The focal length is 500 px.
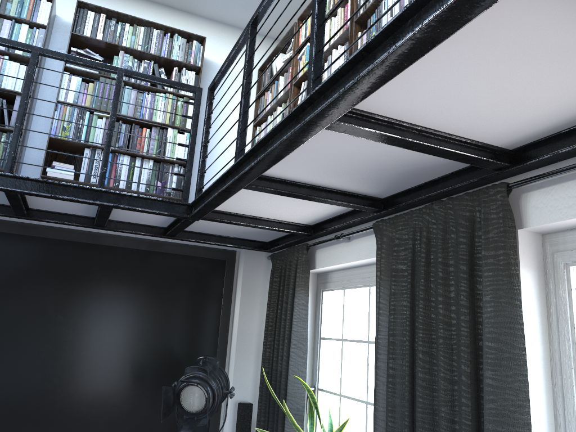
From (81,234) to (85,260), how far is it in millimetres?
206

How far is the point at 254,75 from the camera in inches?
186

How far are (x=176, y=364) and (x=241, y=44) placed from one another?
8.42 ft

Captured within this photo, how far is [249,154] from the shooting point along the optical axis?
2220mm

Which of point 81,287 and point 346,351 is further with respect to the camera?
point 81,287

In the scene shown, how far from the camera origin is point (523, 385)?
69.3 inches

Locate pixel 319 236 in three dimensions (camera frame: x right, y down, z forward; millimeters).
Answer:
(220, 286, 3517)

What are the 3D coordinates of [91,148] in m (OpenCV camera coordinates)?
(-1.47, -0.36, 3.72)

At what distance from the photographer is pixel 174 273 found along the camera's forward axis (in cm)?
413

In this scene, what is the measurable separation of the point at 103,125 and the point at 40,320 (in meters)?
1.51

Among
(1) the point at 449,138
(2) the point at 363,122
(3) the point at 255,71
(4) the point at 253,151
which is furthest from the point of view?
(3) the point at 255,71

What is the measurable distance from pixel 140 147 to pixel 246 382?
207 cm

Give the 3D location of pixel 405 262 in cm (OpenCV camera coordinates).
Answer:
(58, 33, 245)

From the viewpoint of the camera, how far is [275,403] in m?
3.45

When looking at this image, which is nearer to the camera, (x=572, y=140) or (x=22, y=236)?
(x=572, y=140)

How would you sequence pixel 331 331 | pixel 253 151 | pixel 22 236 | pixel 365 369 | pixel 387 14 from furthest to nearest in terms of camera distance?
pixel 22 236 > pixel 331 331 > pixel 365 369 > pixel 387 14 > pixel 253 151

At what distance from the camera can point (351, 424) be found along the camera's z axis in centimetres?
306

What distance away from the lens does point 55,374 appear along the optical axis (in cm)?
363

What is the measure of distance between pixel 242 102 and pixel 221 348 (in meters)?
2.40

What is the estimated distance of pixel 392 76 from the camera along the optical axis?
52.2 inches

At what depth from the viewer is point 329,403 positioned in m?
3.34

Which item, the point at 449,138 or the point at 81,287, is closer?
the point at 449,138

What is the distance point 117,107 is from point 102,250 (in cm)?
131
